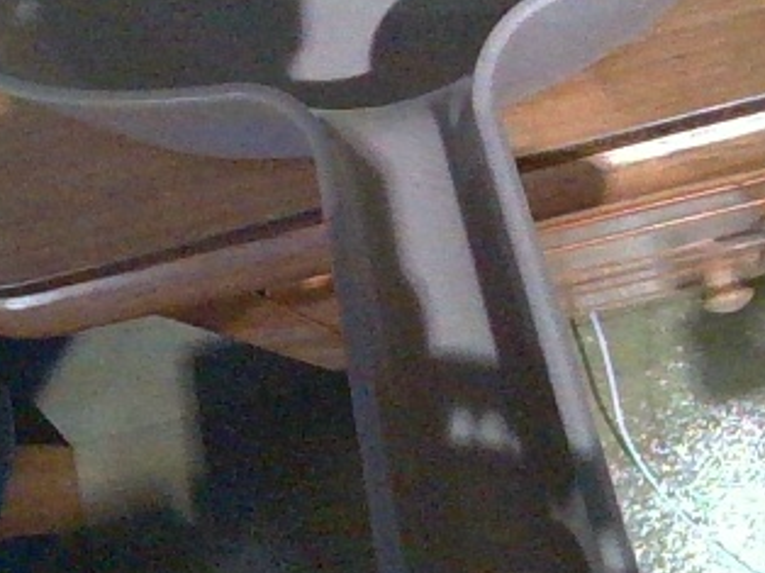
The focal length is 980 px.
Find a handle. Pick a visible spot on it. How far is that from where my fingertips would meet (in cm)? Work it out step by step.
Where the fingertips would meet: pixel (396, 418), depth ≈ 10.2 cm
Handle: pixel (488, 479), depth ≈ 13.4 cm
Ahead = object depth - fingertip depth = 13.4 - 10.2 = 3.2 cm
Right of the fingertips ≈ 1.6 cm
Down from the fingertips ≈ 1.5 cm
Total distance = sqrt(ahead^2 + right^2 + down^2) = sqrt(3.2^2 + 1.6^2 + 1.5^2) = 3.9 cm
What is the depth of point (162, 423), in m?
0.75
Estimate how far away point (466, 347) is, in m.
0.14
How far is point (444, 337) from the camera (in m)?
0.14
